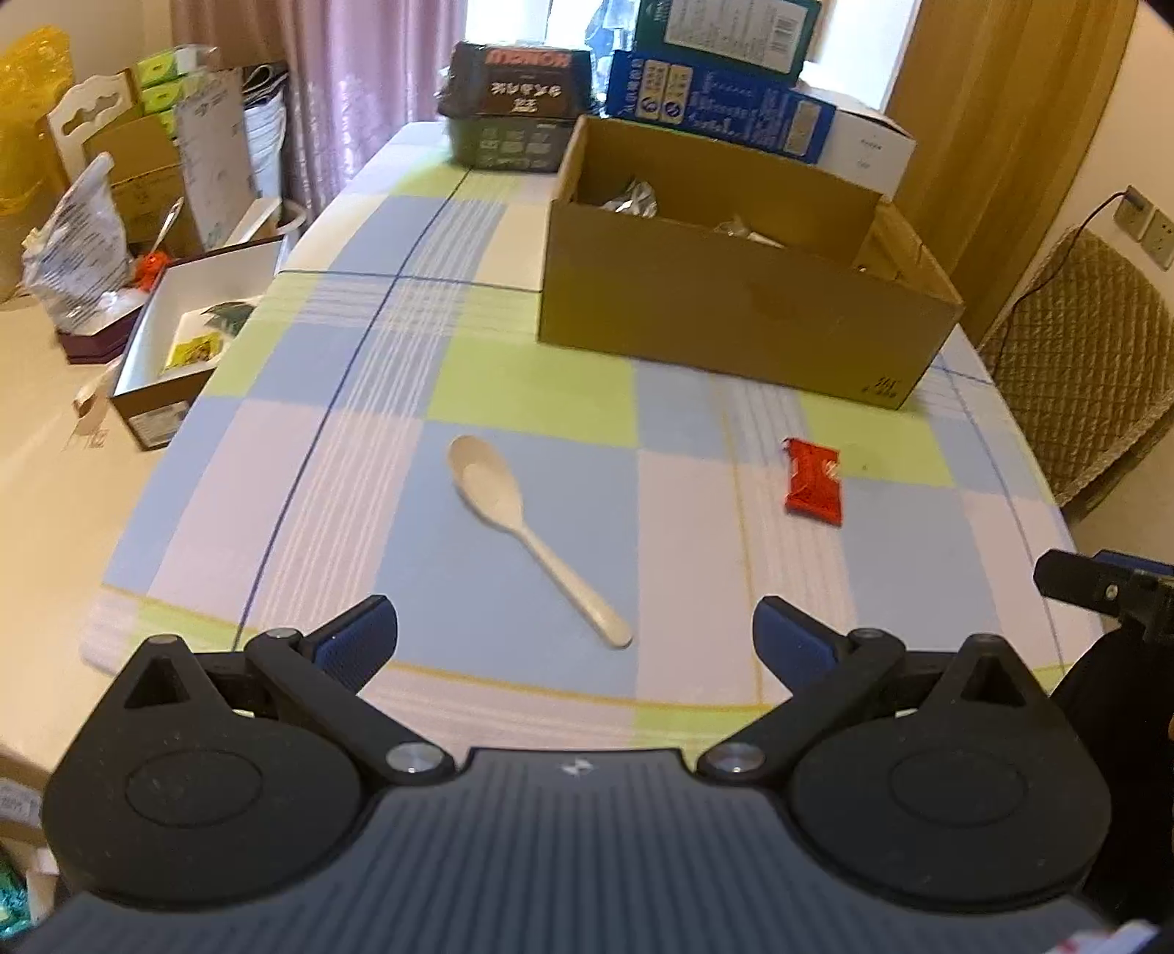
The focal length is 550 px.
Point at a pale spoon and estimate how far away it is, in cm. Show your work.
Location: (491, 489)
Opposite edges: (453, 439), (603, 640)
Apparent size = sqrt((603 - 453)**2 + (640 - 439)**2) = 251 px
Real size ~ 14.8 cm
Depth = focal length * real size / apparent size = 550 * 14.8 / 251 = 32.4 cm
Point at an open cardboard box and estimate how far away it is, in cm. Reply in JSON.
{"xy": [734, 308], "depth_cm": 38.1}
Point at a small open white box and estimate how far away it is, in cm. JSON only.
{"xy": [191, 330], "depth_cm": 75.3}
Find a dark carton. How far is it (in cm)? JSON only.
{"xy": [513, 95], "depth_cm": 53.1}
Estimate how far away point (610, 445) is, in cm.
37.4
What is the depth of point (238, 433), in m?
0.337
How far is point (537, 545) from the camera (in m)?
0.313
